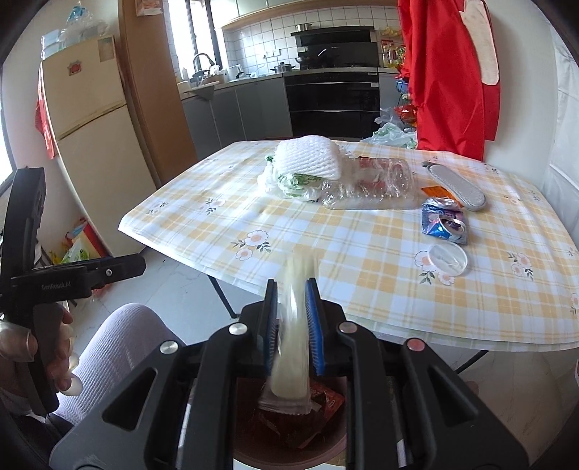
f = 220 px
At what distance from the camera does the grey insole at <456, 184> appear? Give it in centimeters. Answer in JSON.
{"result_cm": 36.9}
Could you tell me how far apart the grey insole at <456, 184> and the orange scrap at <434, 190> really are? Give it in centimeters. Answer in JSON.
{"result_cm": 6.1}
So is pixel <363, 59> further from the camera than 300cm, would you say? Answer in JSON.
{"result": false}
